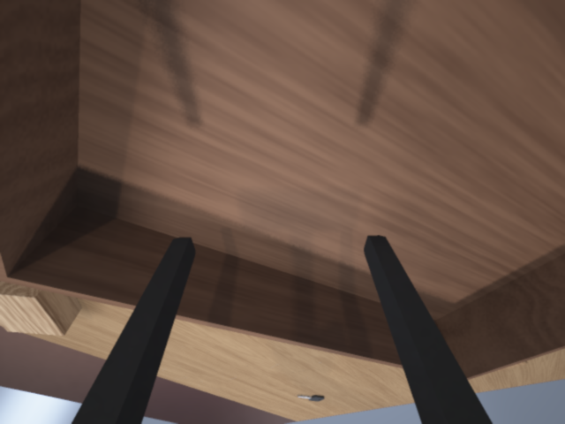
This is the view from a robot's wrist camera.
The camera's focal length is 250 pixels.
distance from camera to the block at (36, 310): 181 mm
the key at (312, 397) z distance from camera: 416 mm
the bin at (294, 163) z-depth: 130 mm
